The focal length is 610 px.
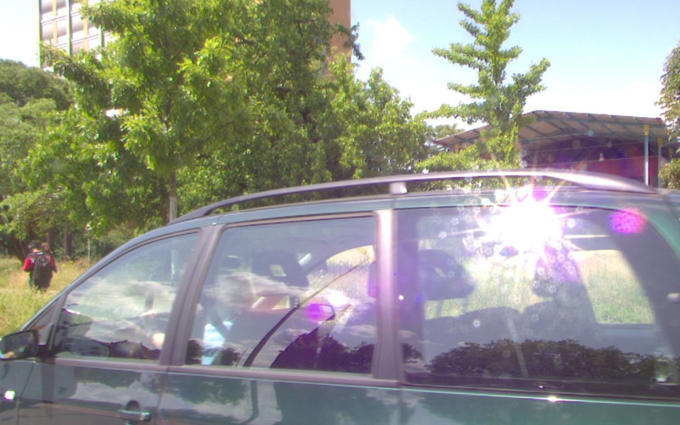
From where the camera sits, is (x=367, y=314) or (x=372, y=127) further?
(x=372, y=127)

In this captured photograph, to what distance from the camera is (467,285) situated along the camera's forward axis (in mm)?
1842

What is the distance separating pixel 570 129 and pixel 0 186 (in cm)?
3767

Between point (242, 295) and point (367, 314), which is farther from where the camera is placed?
point (367, 314)

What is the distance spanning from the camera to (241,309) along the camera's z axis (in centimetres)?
272

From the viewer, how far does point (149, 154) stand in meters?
7.58

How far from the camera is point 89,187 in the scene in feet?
61.4

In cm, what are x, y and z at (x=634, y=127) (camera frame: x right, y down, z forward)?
(2068, -580, 4088)

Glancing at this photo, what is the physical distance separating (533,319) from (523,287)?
82 centimetres

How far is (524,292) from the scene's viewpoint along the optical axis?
1.62 metres

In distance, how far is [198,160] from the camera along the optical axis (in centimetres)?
932

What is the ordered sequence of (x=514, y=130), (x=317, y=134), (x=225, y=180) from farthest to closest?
(x=317, y=134) > (x=225, y=180) > (x=514, y=130)

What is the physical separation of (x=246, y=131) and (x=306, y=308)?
6.36 meters

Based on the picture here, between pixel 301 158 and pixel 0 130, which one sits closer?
pixel 301 158

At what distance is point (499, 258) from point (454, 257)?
175 millimetres

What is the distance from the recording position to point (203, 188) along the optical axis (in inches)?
808

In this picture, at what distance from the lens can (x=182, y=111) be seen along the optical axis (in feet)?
26.8

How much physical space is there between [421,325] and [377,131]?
16.3 m

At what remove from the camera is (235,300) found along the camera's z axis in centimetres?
277

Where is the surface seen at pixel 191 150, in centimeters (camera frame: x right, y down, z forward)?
(-189, -76, 845)

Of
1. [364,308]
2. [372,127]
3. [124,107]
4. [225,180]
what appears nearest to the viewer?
[364,308]

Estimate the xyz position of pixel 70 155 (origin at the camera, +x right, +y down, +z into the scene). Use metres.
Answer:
(-7.83, -1.55, 19.69)

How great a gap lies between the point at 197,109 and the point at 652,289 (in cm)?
671
